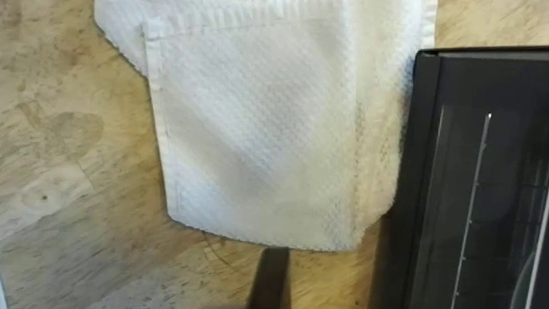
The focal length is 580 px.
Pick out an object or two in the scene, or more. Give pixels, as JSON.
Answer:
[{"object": "thin wire rack", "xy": [461, 263]}]

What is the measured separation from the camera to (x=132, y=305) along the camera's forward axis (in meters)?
0.390

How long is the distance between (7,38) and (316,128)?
18.6cm

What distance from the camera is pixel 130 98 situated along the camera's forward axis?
1.210 ft

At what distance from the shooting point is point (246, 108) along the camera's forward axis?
37.2cm

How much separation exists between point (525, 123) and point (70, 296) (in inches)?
11.68

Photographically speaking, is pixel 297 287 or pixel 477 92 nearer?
pixel 477 92

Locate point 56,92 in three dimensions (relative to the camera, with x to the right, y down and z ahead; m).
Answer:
(-0.126, -0.036, 0.358)

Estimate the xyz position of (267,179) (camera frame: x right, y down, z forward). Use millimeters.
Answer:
(-4, 17, 381)

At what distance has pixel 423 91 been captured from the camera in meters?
0.381

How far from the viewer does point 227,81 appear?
36.8 cm

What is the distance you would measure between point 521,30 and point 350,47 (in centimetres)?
15.2

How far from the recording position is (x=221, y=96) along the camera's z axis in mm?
368

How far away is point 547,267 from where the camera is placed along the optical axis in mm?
250

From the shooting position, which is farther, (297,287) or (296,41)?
(297,287)

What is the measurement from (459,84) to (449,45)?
8.1cm

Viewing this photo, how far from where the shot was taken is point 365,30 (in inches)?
15.17

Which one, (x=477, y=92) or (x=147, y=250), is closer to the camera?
(x=477, y=92)
